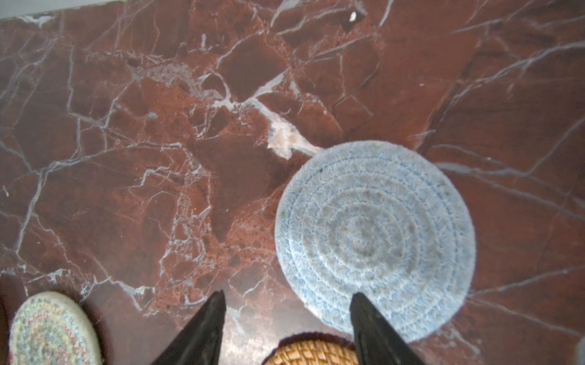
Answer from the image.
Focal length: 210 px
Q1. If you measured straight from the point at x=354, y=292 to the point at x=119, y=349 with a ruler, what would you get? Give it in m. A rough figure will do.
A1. 0.19 meters

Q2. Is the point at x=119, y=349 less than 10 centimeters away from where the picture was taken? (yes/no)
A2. no

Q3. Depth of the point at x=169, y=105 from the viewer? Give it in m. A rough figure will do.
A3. 0.16 meters

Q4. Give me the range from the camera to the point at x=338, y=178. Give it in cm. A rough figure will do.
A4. 12 centimeters

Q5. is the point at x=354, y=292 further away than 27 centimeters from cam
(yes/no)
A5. no

